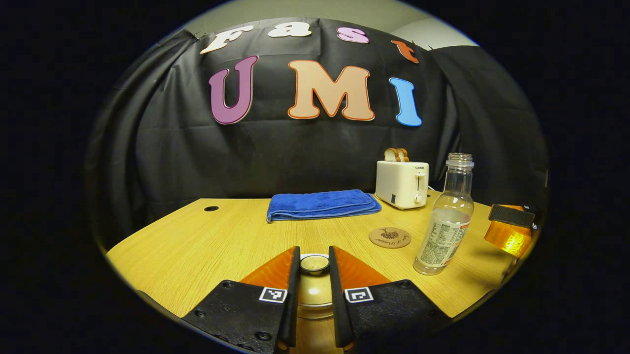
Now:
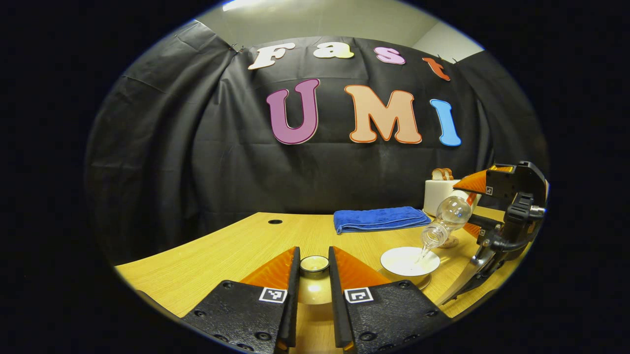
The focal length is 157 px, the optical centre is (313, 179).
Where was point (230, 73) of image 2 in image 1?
[183, 59]
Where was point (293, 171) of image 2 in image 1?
[230, 154]
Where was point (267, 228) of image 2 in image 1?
[201, 217]
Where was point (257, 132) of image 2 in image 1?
[197, 114]
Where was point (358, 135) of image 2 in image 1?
[297, 111]
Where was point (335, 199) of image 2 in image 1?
[276, 181]
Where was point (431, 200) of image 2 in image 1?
[383, 183]
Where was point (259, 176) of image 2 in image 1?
[198, 161]
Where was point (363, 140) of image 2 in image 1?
[303, 116]
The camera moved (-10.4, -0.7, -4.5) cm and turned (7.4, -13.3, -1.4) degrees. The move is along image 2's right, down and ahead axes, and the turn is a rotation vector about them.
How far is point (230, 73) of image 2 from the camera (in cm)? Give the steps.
Match in image 1: (183, 59)
Lens distortion: too large to triangulate
Depth ≈ 58.4 cm
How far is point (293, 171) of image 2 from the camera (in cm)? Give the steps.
Match in image 1: (230, 154)
Lens distortion: too large to triangulate
Depth ≈ 67.2 cm
